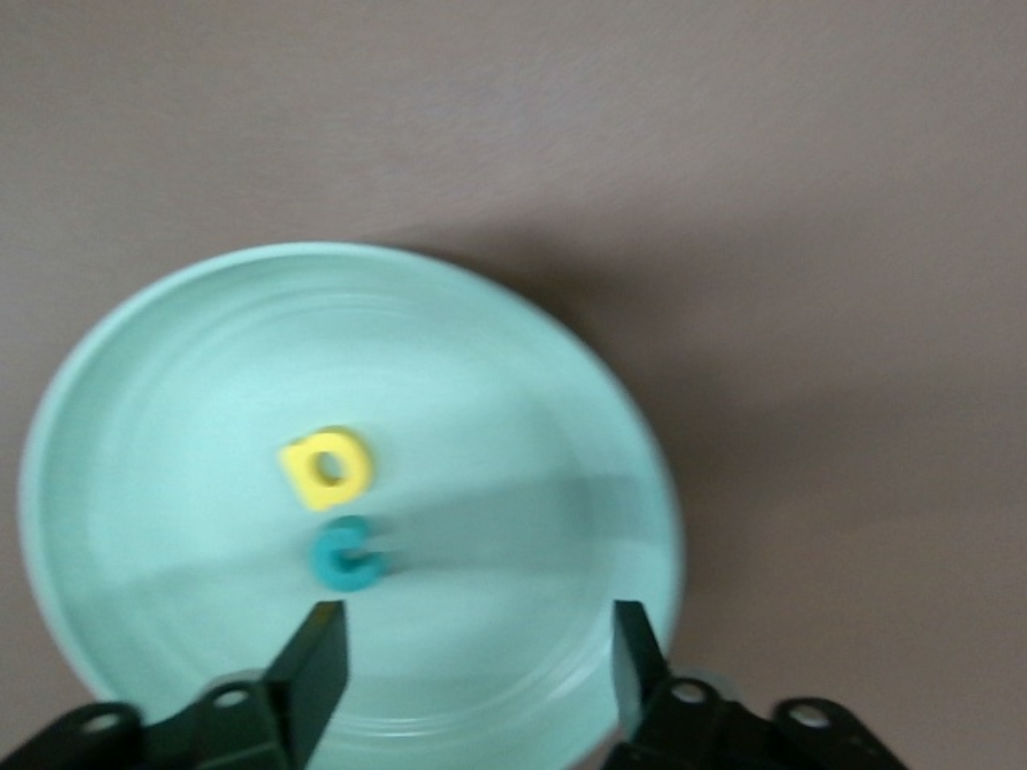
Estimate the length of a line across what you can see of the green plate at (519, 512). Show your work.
Actual size: about 19.3 cm
Edge pixels: (21, 506), (674, 506)
Size in the image = 674 - 21 = 653 px
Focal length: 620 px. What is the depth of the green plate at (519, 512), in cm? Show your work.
Depth = focal length * actual size / size in the image = 620 * 19.3 / 653 = 18.3 cm
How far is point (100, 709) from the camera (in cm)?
10.4
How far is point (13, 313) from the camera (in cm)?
19.6
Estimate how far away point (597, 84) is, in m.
0.172
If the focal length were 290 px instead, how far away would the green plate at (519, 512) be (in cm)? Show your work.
Depth = focal length * actual size / size in the image = 290 * 19.3 / 653 = 8.6 cm
